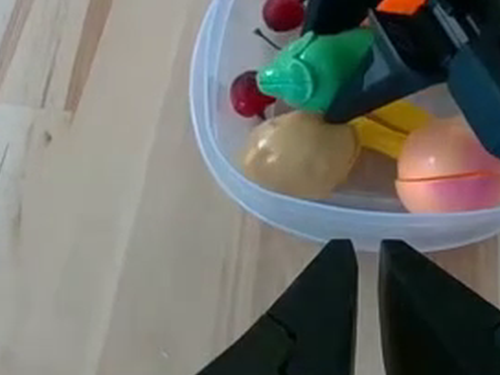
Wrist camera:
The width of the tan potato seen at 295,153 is 1.9 inches.
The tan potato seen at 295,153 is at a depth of 10.5 inches.
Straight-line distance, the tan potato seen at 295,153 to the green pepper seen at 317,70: 1.6 inches.
